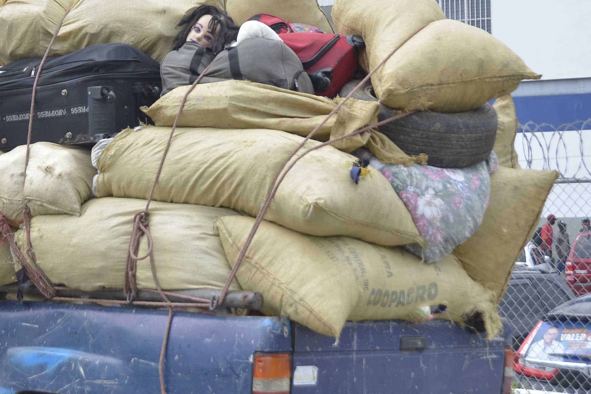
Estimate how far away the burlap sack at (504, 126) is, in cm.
506.2
